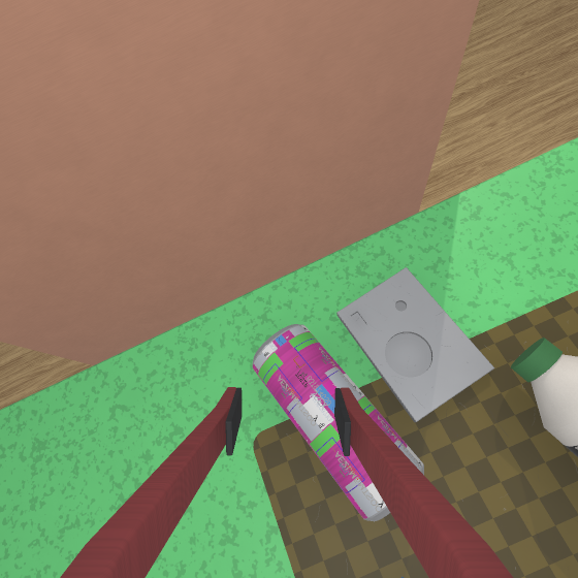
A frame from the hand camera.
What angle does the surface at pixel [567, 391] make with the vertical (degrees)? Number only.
43
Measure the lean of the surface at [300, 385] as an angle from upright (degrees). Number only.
80
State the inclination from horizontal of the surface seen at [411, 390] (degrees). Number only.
0
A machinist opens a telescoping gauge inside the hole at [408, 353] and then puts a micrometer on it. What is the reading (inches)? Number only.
1.4
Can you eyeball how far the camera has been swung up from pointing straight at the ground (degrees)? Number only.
24
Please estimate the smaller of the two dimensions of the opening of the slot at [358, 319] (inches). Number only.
0.3
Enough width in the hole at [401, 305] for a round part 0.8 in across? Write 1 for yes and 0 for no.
0
